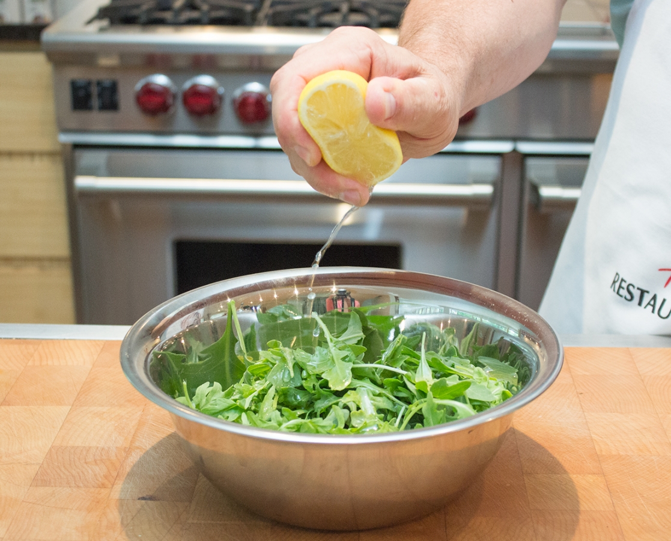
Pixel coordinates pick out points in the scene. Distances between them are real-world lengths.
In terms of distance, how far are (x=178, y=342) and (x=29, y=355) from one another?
262mm

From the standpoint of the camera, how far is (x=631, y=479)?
65cm

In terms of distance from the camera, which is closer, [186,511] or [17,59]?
[186,511]

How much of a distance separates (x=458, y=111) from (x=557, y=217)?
0.88 m

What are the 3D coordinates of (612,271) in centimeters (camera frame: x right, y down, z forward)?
(40, 0, 104)

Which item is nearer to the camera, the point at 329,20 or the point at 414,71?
the point at 414,71

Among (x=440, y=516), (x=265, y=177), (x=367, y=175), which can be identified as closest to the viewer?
(x=440, y=516)

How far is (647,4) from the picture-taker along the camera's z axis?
101cm

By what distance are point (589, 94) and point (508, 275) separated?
0.44 m

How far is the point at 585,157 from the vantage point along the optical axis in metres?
1.64

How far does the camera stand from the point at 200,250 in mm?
1743

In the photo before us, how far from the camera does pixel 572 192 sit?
1.57 m

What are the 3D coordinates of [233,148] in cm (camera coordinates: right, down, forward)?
(-23, -28, 164)

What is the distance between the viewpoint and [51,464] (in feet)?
2.18

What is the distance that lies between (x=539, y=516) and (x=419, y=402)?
0.14 metres

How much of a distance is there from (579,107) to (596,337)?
2.74ft

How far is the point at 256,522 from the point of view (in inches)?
23.4

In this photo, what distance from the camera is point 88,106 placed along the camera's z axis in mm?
1604

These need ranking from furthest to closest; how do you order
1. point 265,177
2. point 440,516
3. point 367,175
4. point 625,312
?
point 265,177
point 625,312
point 367,175
point 440,516

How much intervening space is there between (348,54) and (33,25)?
3.94 ft

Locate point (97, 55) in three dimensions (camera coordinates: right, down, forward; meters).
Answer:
(-0.51, -0.46, 1.56)

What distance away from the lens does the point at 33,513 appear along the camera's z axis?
1.98 ft

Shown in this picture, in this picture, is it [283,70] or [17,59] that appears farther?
[17,59]
